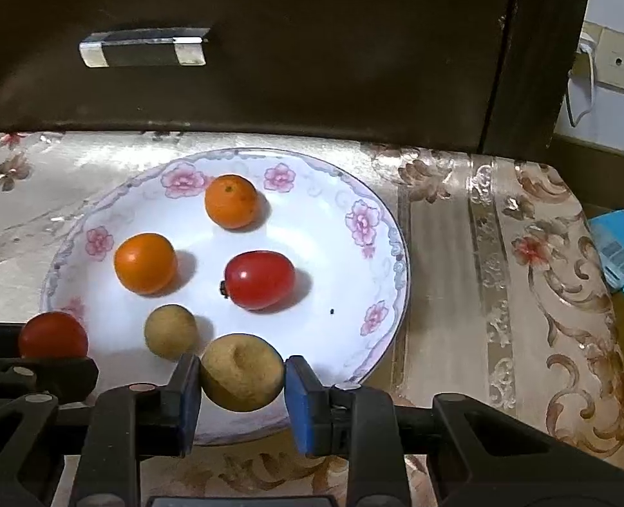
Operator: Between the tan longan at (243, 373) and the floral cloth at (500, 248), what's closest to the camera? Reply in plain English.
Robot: Of the tan longan at (243, 373) and the floral cloth at (500, 248), the lower depth value goes to the tan longan.
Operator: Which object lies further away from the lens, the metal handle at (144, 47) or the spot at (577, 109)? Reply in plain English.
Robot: As for the metal handle at (144, 47) and the spot at (577, 109), the farther away is the spot at (577, 109).
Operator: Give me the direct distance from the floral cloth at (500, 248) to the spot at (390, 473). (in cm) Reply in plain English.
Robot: The Euclidean distance from the floral cloth at (500, 248) to the spot at (390, 473) measures 22.7 centimeters.
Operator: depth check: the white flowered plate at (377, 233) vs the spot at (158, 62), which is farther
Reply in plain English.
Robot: Comparing the white flowered plate at (377, 233) with the spot at (158, 62), the object at greater depth is the spot at (158, 62).
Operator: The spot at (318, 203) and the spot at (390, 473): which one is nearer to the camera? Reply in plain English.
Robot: Of the two, the spot at (318, 203) and the spot at (390, 473), the one nearest the camera is the spot at (390, 473).
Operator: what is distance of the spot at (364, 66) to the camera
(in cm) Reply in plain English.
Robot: The camera's distance to the spot at (364, 66) comes out to 27.8 centimeters.
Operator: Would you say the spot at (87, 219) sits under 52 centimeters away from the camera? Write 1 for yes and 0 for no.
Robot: 1
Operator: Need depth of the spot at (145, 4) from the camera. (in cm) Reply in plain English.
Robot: From where the picture was taken, the spot at (145, 4) is about 26.3 centimeters away.
